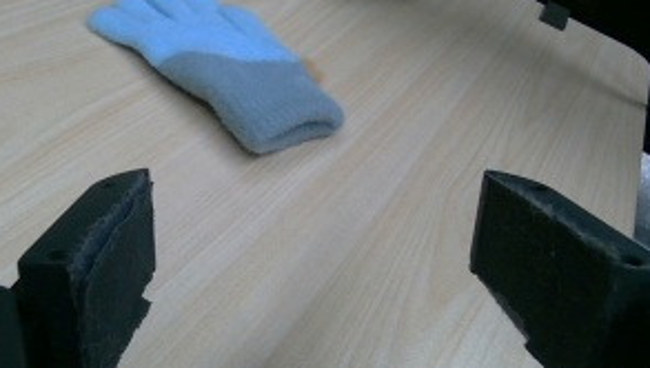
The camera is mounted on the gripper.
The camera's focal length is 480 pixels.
[request] Of the two, the plain glove at column 231, row 60 and the point at column 531, row 56, which is closest to the camera?
[reply] plain glove at column 231, row 60
[request] Of the two, the point at column 36, row 138 and the point at column 502, row 5, which is closest to the camera?
[reply] point at column 36, row 138
[request] Of the two, the point at column 602, row 189 and the point at column 189, row 149, which is closest to the camera?
[reply] point at column 189, row 149
[request] Of the two, the point at column 21, row 331 and the point at column 273, row 5, which is closest to the camera?
[reply] point at column 21, row 331
